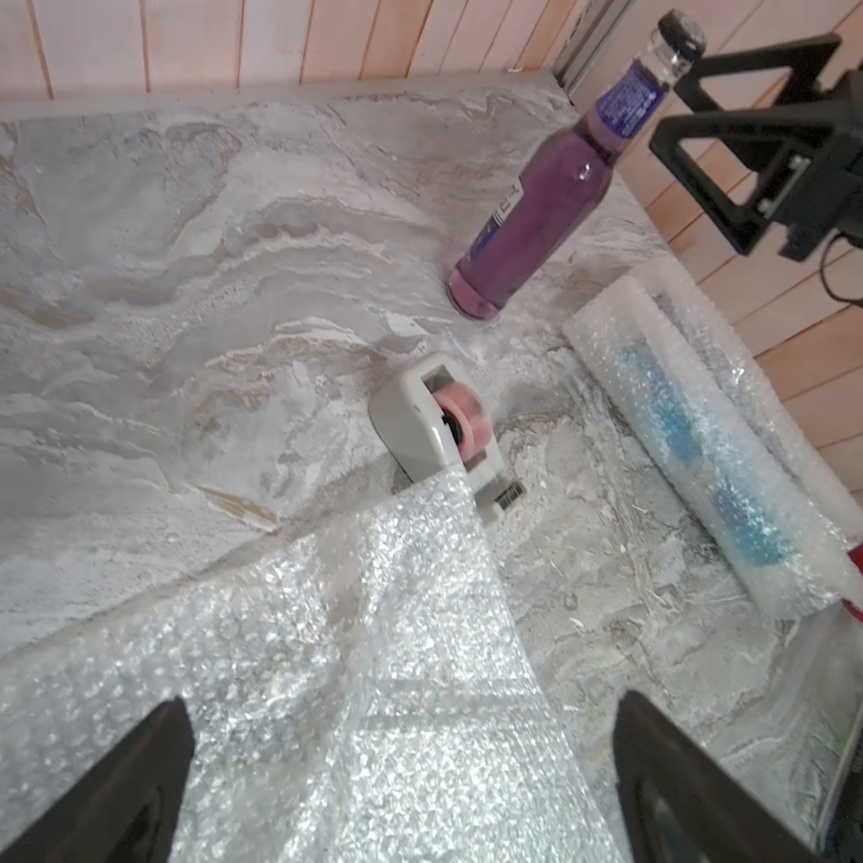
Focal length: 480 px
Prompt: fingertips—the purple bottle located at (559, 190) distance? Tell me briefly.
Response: 31.1cm.

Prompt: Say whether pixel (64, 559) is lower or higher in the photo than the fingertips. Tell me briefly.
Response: In the photo, pixel (64, 559) appears higher than the fingertips.

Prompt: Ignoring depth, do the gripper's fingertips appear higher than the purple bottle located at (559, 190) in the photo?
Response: No.

